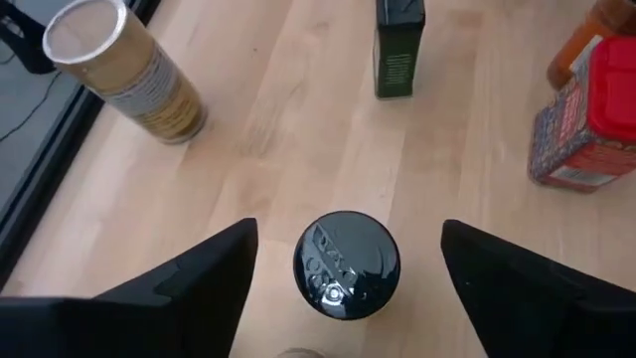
In the camera picture, the jaws need to travel toward the black lid at [345, 255] by going down.
